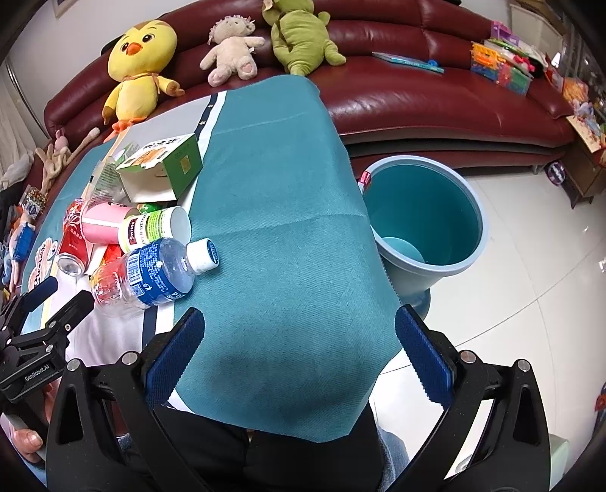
* **nearest to cam (pixel column 433, row 247|pixel column 322, row 62):** Pixel column 433, row 247.
* **nearest to cam (pixel column 407, row 331|pixel column 118, row 354):** Pixel column 407, row 331.
* **nearest to cam (pixel column 123, row 215|pixel column 353, row 54):** Pixel column 123, row 215.
* **depth of pixel column 372, row 349:** 7.4 in.
* **Euclidean distance pixel column 372, row 349 to pixel column 353, row 54:** 44.8 in.
* **point-to-point distance pixel column 123, row 215–pixel column 433, row 247:** 23.6 in.
* **pixel column 118, row 354 to pixel column 322, row 62 straight line:** 39.8 in.
